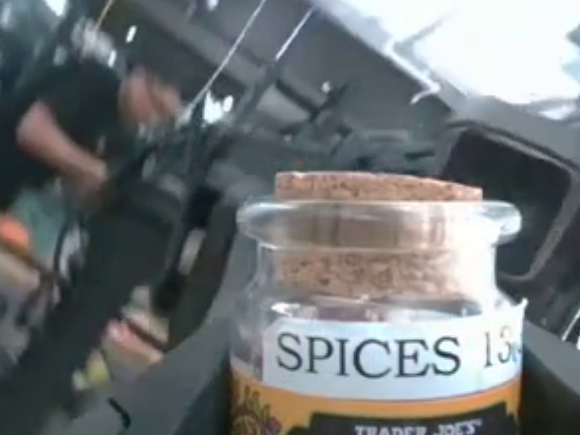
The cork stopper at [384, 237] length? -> 26 mm
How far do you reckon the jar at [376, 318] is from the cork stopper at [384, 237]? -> 9 mm
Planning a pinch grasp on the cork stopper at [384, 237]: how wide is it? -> 14 mm
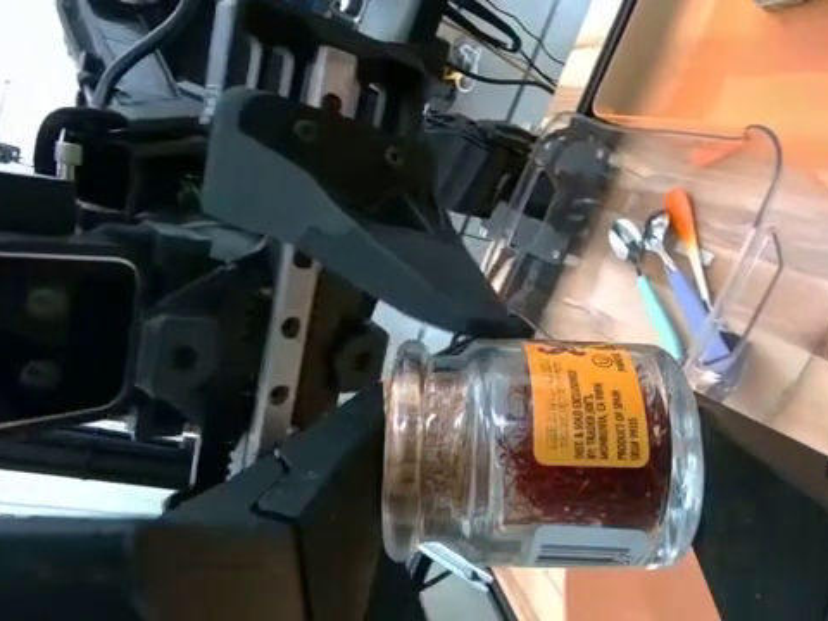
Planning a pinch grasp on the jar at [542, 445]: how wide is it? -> 48 mm
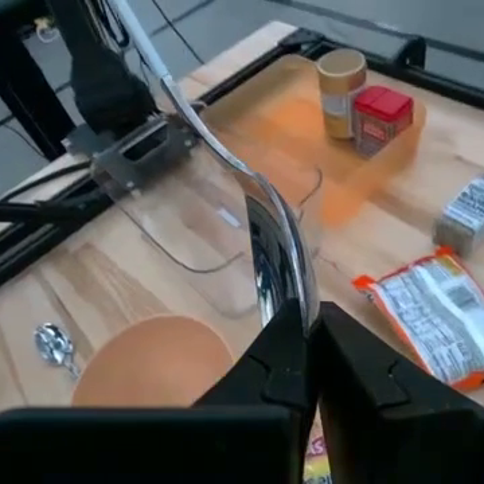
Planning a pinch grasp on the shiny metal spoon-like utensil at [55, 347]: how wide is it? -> 37 mm
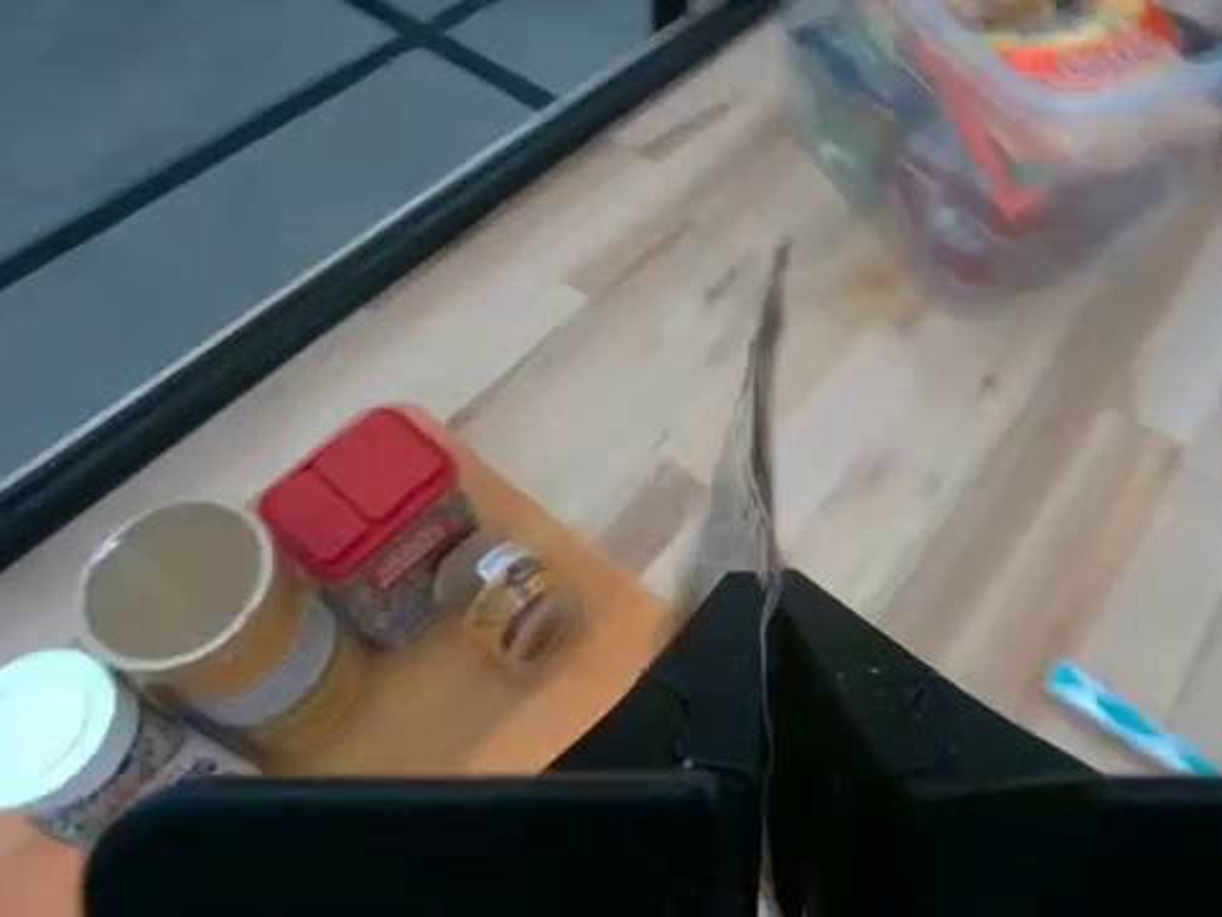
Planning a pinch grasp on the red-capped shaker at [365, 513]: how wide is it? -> 65 mm
